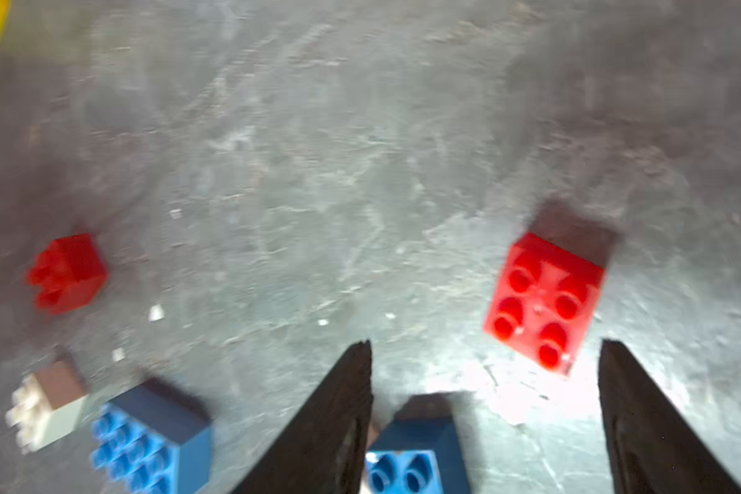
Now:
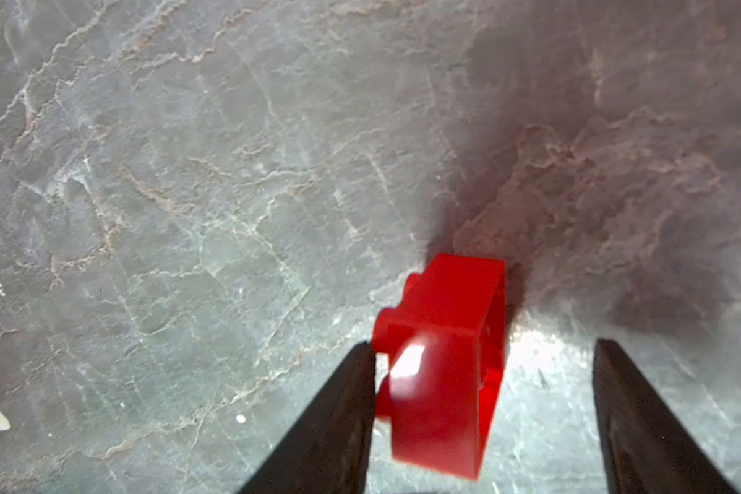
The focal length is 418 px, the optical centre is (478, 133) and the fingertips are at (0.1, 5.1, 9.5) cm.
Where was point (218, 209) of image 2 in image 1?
[331, 165]
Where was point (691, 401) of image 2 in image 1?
[645, 330]
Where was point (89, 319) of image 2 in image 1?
[232, 239]
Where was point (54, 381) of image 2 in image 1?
[198, 284]
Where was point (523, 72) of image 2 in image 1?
[541, 84]
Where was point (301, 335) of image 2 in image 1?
[374, 260]
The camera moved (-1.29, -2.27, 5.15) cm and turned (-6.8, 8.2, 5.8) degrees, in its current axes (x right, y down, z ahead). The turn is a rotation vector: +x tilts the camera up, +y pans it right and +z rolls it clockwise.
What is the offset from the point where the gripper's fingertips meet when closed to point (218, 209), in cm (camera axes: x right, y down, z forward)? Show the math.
In image 1: (331, 165)
Lens distortion: small
Without the rotation = (331, 165) rotated by (6.8, -8.2, -5.8) degrees = (262, 134)
Parallax in y = 134 - 209 = -75 px
Pixels from centre = 134 - 133 = 1 px
Depth = (focal length × move down - pixels from centre × move ahead) / parallax = (418 × (-2.27) - 1 × 5.15) / (-75) = (-948.86 - 5.15) / (-75) = -954.01 / (-75) = 12.7 cm
Right of the camera = (x - centre x) × depth / focal length = (218 - 478) × 12.7 / 418 = -7.9 cm
Down from the camera = (y - centre y) × depth / focal length = (209 - 133) × 12.7 / 418 = 2.3 cm
From the fingertips = (right, down, depth) - fingertips = (-7.9, 2.3, 12.7) - (0.1, 5.1, 9.5) = (-8.0, -2.8, 3.2) cm
Between the fingers? no
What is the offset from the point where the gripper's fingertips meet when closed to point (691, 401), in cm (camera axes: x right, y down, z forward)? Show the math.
In image 1: (645, 330)
Lens distortion: small
Without the rotation = (645, 330) rotated by (6.8, -8.2, -5.8) degrees = (588, 252)
Parallax in y = 252 - 401 = -149 px
Pixels from centre = 252 - 133 = 119 px
Depth = (focal length × move down - pixels from centre × move ahead) / parallax = (418 × (-2.27) - 119 × 5.15) / (-149) = (-948.86 - 612.85) / (-149) = -1561.71 / (-149) = 10.5 cm
Right of the camera ≈ 5.4 cm
Down from the camera ≈ 6.3 cm
From the fingertips = (right, down, depth) - fingertips = (5.4, 6.3, 10.5) - (0.1, 5.1, 9.5) = (5.3, 1.2, 1.0) cm
Between the fingers? no
